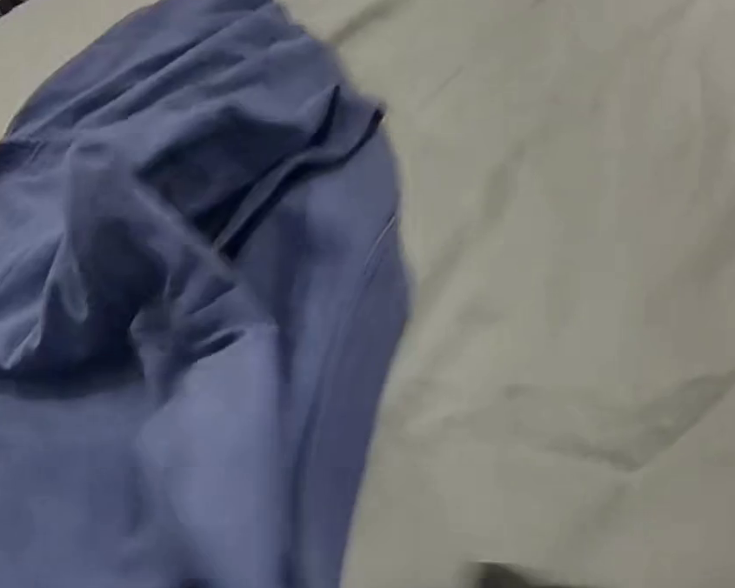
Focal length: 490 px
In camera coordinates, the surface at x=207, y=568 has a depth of 79 millimeters.
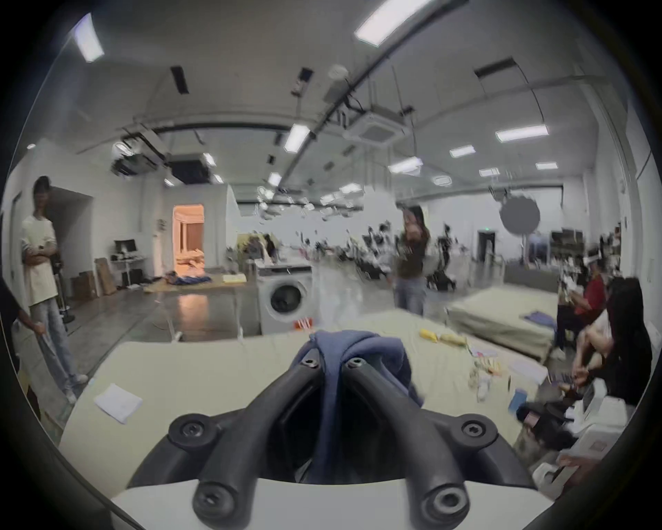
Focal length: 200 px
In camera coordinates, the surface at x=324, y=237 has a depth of 9203 millimeters.
